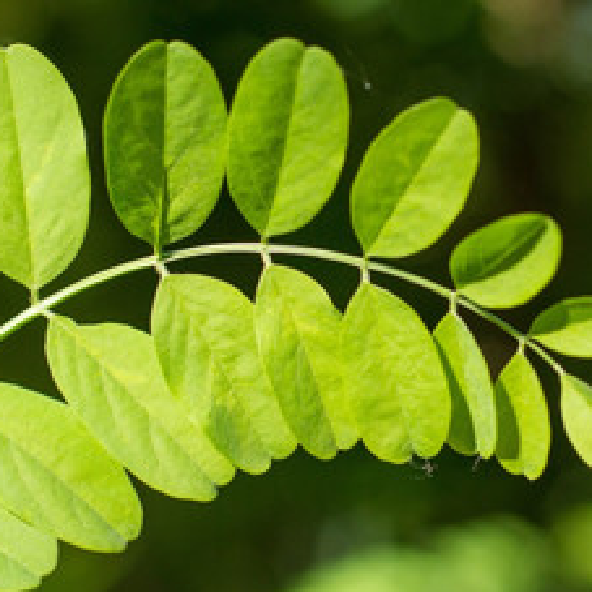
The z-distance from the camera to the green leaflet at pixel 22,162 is 32.7 centimeters.
